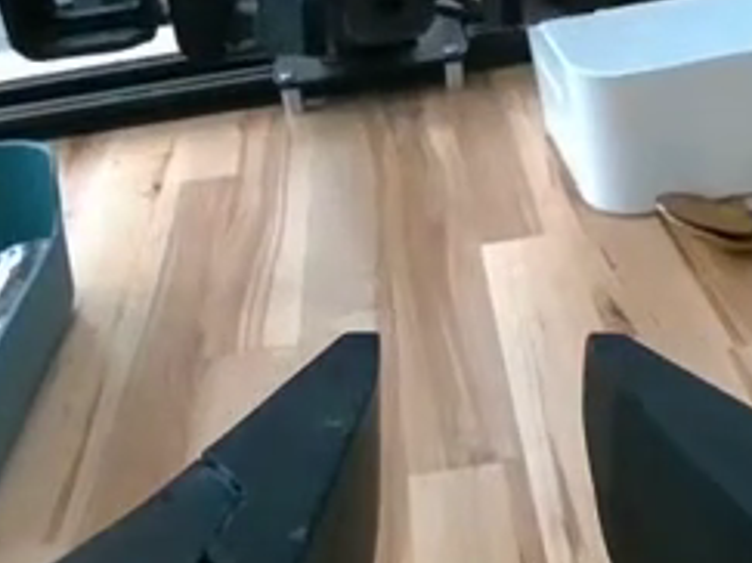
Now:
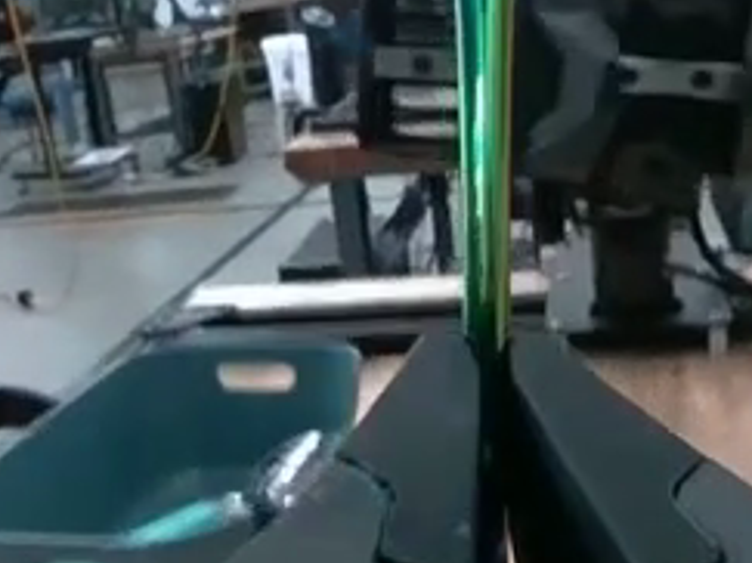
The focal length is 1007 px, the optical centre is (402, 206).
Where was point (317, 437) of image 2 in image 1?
[21, 252]
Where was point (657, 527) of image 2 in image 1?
on the gripper
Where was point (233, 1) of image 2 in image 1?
out of view
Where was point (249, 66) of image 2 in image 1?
out of view
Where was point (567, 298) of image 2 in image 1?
[300, 42]
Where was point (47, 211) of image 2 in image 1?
out of view
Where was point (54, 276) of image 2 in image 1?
out of view
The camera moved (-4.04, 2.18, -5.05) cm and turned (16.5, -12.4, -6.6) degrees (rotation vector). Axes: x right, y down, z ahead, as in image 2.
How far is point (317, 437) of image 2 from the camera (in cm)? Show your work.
In image 1: (21, 252)
Lens distortion: small
Without the rotation = (21, 252) rotated by (-16.5, 12.4, 6.6) degrees = (224, 511)
Disparity in x = 224 − 317 = -93 px
Pixels from centre = 224 − 402 = -178 px
Depth = (focal length × move right − pixels from centre × move ahead) ÷ disparity = (1007 × (-4.04) − (-178) × (-5.05)) ÷ (-93) = (-4068.28 − 898.9) ÷ (-93) = -4967.18 ÷ (-93) = 53.4 cm
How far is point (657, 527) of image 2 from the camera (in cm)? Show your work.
In image 1: it moves with the camera, so can't triangulate
Estimated depth ≈ 6.4 cm
